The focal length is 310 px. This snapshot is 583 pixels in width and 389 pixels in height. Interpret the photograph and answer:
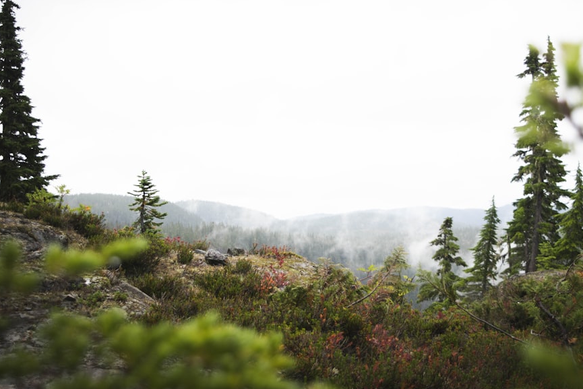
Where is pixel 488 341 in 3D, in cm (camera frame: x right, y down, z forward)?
(382, 285, 614)

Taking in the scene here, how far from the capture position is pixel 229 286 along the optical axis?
22.1 ft

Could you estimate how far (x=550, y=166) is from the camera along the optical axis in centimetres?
2352

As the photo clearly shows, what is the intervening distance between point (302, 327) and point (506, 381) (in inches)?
126

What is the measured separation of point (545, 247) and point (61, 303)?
25.3m

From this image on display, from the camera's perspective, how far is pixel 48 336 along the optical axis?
4.73ft

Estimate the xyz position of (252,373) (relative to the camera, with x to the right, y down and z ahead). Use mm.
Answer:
(-163, 738, 1297)

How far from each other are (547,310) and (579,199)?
28304 mm

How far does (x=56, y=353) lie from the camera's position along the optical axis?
1388 millimetres

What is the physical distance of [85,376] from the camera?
138 cm

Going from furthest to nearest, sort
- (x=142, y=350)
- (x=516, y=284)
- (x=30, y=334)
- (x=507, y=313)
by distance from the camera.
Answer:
(x=516, y=284) → (x=507, y=313) → (x=30, y=334) → (x=142, y=350)

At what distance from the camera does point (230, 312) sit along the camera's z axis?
5.29 m

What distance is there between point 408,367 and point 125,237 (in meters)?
7.37

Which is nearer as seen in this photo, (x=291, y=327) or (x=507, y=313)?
(x=291, y=327)

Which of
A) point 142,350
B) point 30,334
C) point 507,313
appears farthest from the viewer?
point 507,313

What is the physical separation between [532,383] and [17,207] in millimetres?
11550

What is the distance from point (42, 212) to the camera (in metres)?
7.65

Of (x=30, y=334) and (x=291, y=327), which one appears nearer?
(x=30, y=334)

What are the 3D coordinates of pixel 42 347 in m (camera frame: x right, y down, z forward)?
(-2.74, 1.68, 3.44)

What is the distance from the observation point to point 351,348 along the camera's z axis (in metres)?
5.36

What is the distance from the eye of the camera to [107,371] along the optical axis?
3131 mm

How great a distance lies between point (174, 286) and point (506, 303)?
881cm

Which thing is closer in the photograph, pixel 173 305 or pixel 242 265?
pixel 173 305
